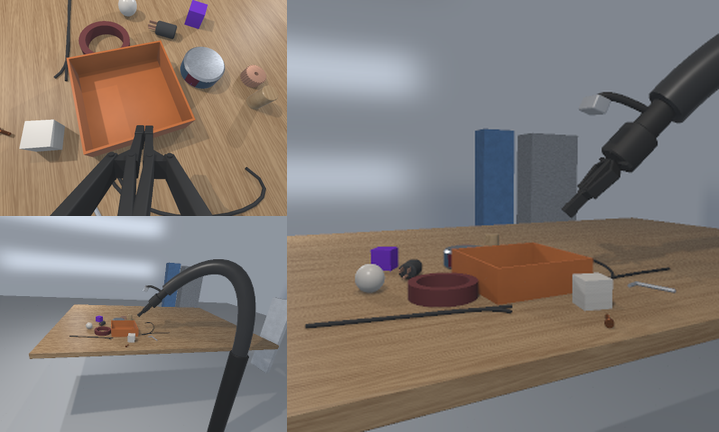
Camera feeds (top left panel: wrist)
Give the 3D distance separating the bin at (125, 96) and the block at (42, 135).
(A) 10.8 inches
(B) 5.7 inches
(B)
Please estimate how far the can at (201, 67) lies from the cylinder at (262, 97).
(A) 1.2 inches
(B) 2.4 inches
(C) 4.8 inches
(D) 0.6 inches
(C)
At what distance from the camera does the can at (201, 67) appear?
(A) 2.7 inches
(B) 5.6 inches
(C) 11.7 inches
(C)
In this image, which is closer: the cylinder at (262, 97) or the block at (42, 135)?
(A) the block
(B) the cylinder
(A)
